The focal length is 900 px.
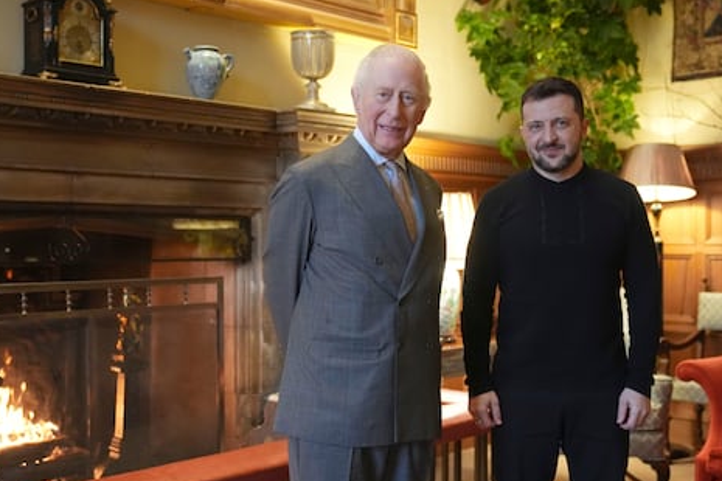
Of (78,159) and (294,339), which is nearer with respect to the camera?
(294,339)

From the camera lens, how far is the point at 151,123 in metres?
3.19

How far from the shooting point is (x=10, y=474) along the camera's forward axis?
3.02 meters

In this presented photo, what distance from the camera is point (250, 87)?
3.72 meters

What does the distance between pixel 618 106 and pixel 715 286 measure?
1.17 m

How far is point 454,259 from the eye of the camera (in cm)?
410

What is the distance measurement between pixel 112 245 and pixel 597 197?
1890 millimetres

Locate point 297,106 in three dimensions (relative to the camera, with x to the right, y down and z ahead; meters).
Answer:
(-0.26, -0.55, 3.68)

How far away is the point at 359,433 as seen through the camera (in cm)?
151

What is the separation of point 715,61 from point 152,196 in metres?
3.41

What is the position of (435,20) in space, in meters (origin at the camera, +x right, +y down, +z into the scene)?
(0.39, -1.14, 4.68)

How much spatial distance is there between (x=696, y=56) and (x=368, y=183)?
165 inches

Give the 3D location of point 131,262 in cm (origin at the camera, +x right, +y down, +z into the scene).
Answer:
(-85, 8, 337)

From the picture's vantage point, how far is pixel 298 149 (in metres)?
3.63

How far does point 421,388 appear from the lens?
159 centimetres

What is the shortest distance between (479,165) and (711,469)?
7.29ft

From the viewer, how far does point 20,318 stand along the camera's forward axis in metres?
2.96

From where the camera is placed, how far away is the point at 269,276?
1640 mm

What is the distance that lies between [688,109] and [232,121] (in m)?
3.02

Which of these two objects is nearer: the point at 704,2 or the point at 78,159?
the point at 78,159

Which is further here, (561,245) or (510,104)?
(510,104)

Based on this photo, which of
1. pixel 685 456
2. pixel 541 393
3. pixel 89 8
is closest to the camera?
pixel 541 393

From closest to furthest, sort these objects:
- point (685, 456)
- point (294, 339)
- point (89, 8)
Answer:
point (294, 339) < point (89, 8) < point (685, 456)
